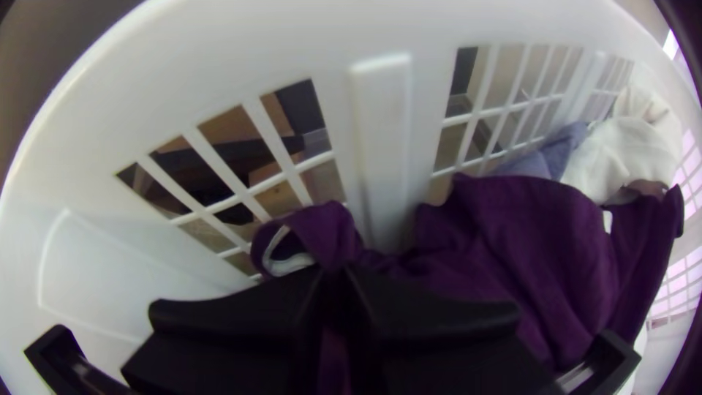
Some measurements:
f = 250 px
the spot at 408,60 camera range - 2.5 inches
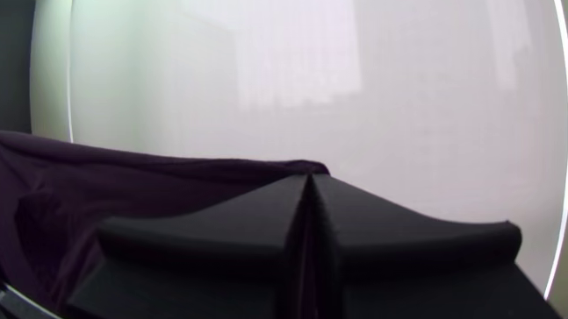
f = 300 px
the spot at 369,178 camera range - 29.7 inches
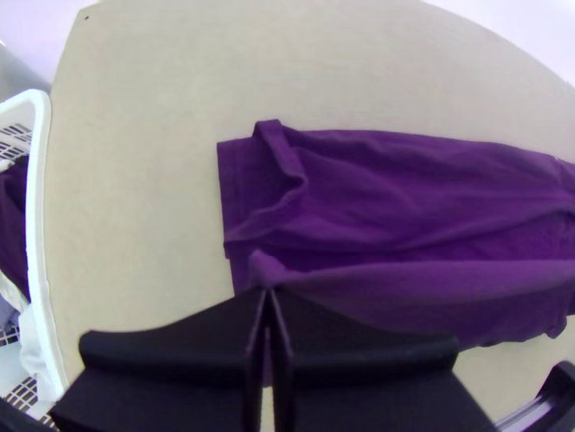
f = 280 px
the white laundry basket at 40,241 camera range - 8.0 inches
